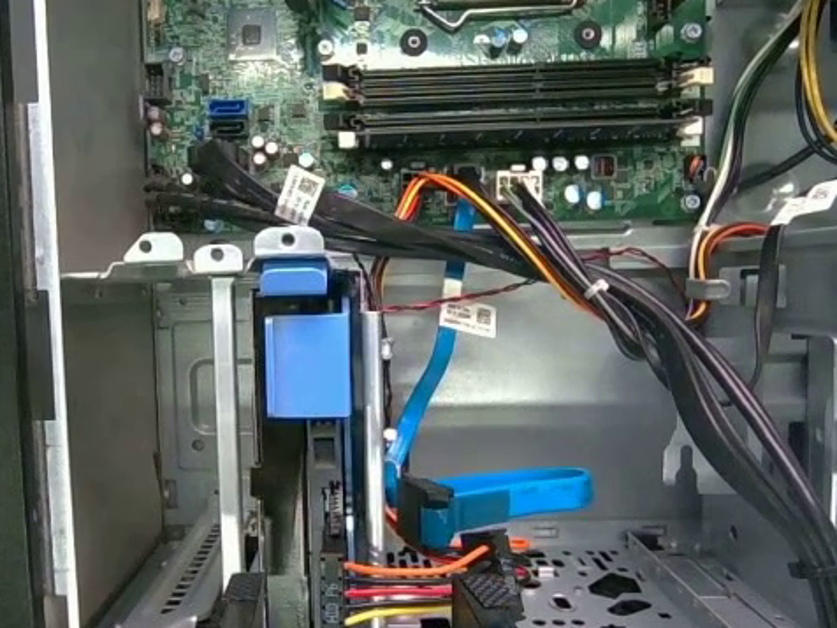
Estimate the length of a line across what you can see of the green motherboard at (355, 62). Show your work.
Actual span ≈ 23.7 cm
Opposite edges: (148, 62), (700, 62)
Apparent span = 700 - 148 = 552 px
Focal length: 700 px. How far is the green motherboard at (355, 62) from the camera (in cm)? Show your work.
Depth = focal length · actual span / apparent span = 700 · 23.7 / 552 = 30.1 cm
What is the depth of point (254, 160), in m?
0.305
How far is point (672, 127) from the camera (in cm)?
28.1
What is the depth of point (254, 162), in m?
0.307
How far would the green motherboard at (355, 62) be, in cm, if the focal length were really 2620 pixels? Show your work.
Depth = focal length · actual span / apparent span = 2620 · 23.7 / 552 = 112.5 cm
